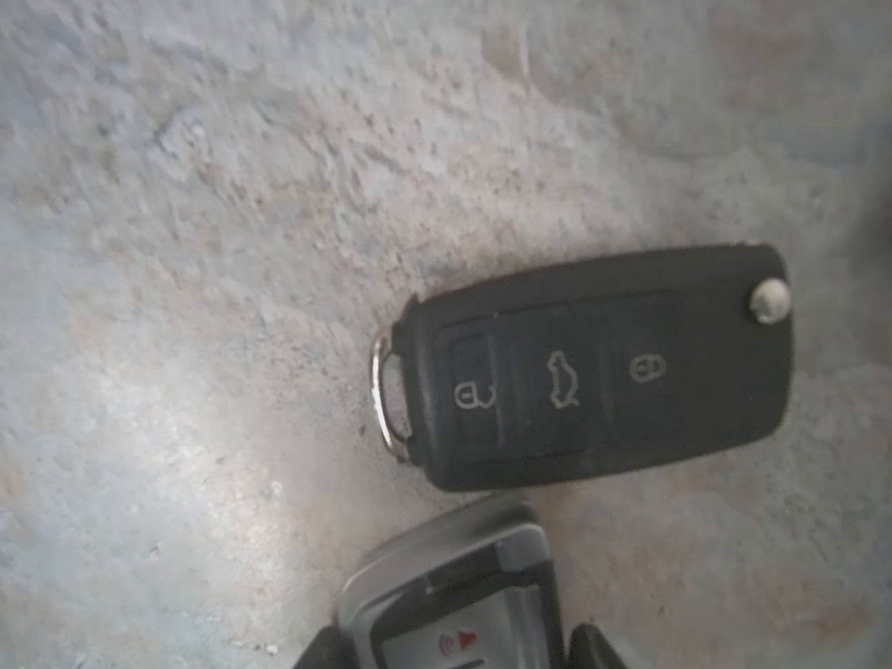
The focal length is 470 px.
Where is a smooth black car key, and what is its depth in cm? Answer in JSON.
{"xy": [610, 364], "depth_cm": 7.6}
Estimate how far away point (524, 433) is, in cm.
7.8
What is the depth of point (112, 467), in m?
0.090
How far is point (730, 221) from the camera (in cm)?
9.2
